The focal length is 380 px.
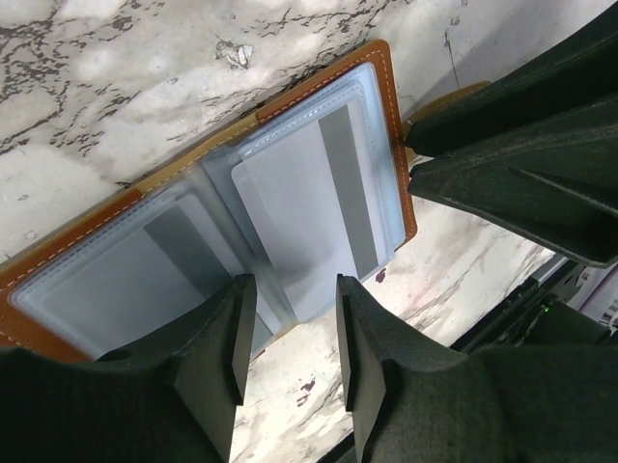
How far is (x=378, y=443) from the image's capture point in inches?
2.91

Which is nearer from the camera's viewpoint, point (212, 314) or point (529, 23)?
point (212, 314)

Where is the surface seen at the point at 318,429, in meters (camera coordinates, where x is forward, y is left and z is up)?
(0.259, -0.004, -0.133)

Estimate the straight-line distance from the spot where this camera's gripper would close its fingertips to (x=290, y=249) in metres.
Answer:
0.014

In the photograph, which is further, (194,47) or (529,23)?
(529,23)

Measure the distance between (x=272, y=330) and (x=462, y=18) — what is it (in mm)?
161

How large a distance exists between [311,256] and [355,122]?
2.21 inches

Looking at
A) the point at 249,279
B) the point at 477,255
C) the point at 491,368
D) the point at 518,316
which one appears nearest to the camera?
the point at 491,368

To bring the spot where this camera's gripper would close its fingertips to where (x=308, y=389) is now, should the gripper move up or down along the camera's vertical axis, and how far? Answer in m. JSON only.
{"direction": "down", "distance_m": 0.074}

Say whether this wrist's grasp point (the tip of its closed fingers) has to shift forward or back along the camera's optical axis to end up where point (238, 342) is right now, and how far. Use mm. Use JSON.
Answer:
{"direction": "back", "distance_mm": 27}

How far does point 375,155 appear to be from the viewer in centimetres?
15.5

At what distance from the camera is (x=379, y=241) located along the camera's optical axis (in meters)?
0.178

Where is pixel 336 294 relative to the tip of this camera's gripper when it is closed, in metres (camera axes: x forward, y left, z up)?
(0.017, -0.017, -0.007)

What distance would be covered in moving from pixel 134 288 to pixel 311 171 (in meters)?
0.072

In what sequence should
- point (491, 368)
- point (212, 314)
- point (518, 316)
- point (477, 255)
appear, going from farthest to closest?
point (518, 316)
point (477, 255)
point (212, 314)
point (491, 368)

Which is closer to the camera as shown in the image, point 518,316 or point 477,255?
point 477,255

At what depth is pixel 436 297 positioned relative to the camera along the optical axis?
0.881 ft

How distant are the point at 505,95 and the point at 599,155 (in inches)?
1.58

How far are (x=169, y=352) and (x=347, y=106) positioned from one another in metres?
0.100

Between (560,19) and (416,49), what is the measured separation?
0.110 meters

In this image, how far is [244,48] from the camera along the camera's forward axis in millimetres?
117

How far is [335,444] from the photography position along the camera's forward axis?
0.935 feet

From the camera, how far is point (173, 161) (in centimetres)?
12.0

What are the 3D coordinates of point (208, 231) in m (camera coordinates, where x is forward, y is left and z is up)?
(0.130, 0.036, 0.001)

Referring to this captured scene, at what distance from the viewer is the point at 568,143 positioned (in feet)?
0.391

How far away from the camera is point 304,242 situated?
0.502 ft

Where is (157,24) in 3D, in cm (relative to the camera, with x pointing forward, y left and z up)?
(10.1, 4.2, 5.7)
